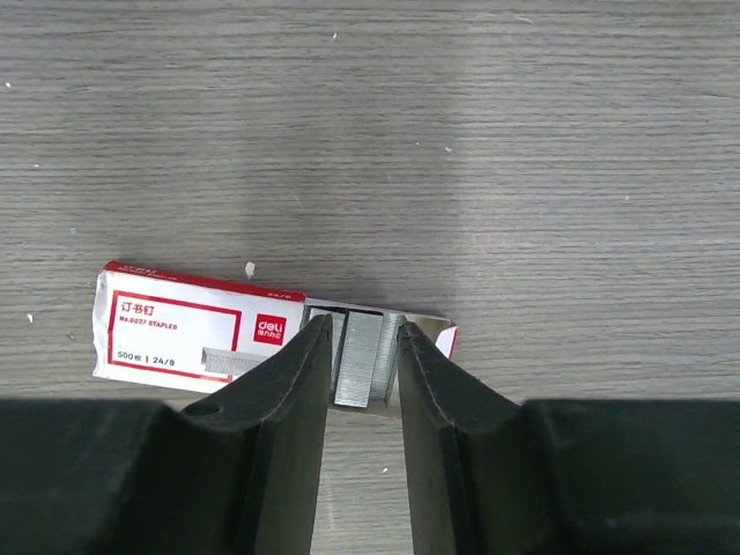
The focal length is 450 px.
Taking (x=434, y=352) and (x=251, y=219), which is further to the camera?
(x=251, y=219)

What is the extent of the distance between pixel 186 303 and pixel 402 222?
0.260ft

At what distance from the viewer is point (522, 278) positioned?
0.17m

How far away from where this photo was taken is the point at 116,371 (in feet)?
0.51

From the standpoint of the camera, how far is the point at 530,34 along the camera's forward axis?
0.15 meters

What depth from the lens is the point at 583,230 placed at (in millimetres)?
168

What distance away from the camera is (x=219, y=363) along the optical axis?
155mm

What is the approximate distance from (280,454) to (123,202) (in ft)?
0.41

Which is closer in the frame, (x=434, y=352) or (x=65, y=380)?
(x=434, y=352)

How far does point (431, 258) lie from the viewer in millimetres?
166

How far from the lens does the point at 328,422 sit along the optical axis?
176 millimetres

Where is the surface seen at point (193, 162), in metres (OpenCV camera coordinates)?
(-0.061, -0.039, 0.154)

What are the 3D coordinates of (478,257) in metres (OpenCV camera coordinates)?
(0.039, -0.007, 0.167)

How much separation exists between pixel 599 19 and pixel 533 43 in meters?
0.02

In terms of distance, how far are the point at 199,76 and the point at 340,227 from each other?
0.07 metres

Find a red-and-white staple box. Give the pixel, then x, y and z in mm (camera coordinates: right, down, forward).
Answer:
(185, 330), at (-63, 18, 152)

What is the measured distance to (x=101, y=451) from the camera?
32 mm
